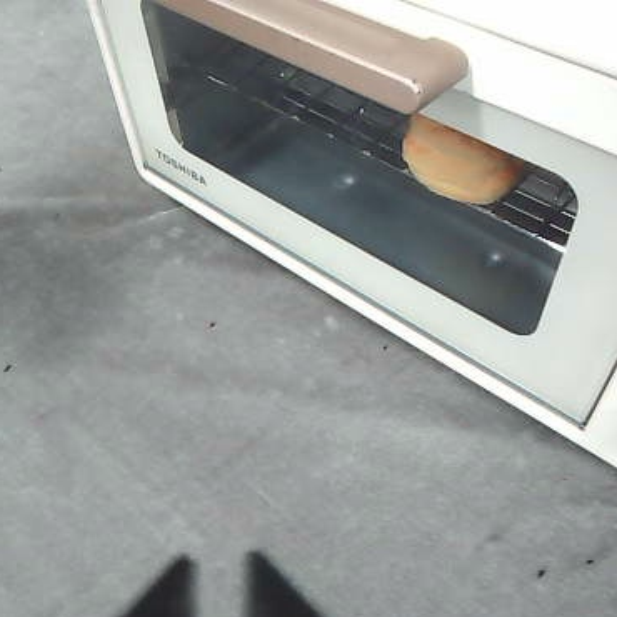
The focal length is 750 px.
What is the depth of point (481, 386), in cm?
39.1
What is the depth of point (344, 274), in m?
0.399
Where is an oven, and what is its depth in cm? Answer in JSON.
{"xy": [604, 361], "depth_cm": 29.4}
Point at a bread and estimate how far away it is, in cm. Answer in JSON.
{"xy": [462, 164], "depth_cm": 29.9}
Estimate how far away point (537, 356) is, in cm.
32.3
